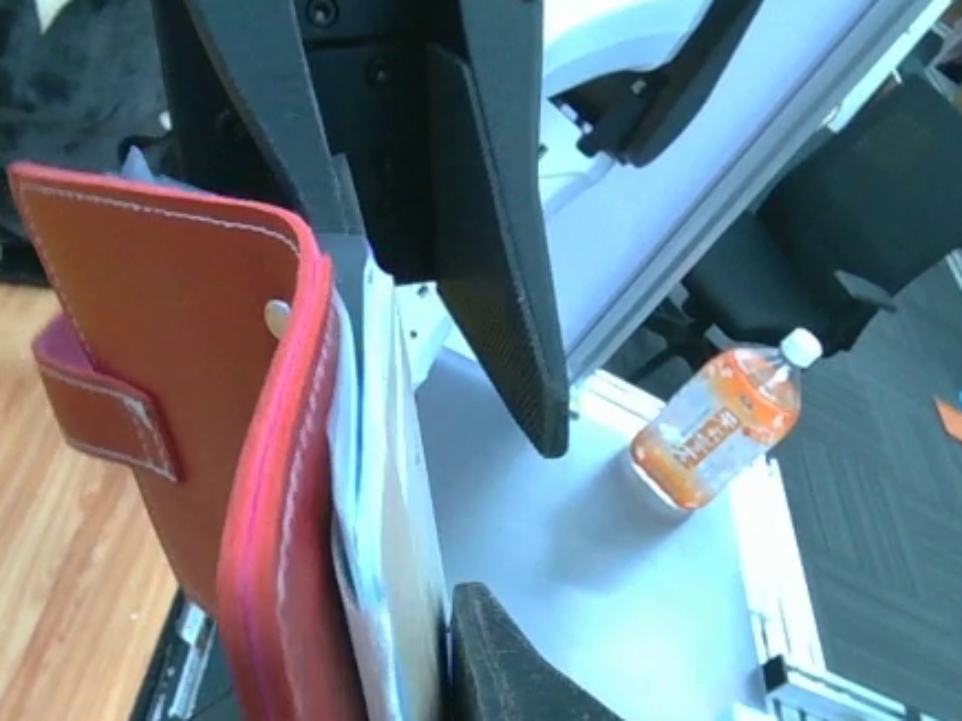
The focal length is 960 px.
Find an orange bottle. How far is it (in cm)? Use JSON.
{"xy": [729, 417], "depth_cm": 86.1}
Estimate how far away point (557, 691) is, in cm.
9.5
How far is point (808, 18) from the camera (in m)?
0.72
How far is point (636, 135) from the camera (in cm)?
51.1
